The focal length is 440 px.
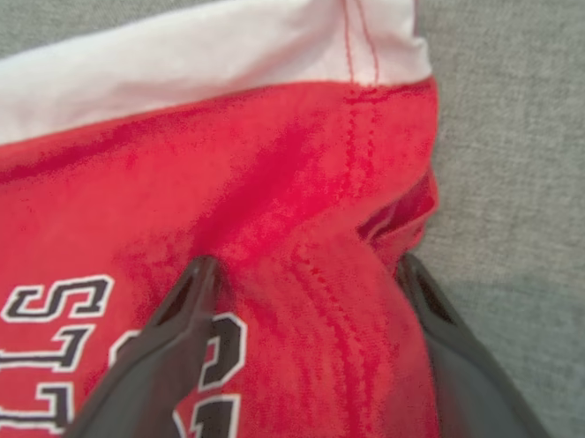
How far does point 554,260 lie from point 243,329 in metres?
0.065

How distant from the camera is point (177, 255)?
0.102 metres

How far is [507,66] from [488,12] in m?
0.016

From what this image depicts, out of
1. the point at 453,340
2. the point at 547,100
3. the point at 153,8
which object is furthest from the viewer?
the point at 153,8

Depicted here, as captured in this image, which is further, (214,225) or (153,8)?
(153,8)

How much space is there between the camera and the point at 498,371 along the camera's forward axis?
0.071 metres

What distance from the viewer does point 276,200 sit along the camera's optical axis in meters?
0.102

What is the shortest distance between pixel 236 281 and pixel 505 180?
0.062 meters

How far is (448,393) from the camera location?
0.071 metres

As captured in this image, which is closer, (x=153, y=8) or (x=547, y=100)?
(x=547, y=100)

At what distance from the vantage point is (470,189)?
0.094m

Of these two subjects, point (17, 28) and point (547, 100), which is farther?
point (17, 28)

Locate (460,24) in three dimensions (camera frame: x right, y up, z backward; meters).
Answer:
(0.040, 0.047, -0.106)

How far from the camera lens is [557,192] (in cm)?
9.0

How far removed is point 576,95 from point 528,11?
25 millimetres

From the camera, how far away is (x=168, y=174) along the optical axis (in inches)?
4.29

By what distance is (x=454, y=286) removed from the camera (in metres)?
0.090

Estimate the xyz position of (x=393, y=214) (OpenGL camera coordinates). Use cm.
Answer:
(2.2, 0.1, -9.5)

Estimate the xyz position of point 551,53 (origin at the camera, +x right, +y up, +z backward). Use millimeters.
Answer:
(59, 38, -99)

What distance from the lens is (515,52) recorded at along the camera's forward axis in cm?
10.1

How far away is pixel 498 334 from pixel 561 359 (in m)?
0.012

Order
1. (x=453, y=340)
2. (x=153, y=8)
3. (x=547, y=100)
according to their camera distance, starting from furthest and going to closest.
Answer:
(x=153, y=8) > (x=547, y=100) > (x=453, y=340)

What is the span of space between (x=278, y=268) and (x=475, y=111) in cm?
5.7
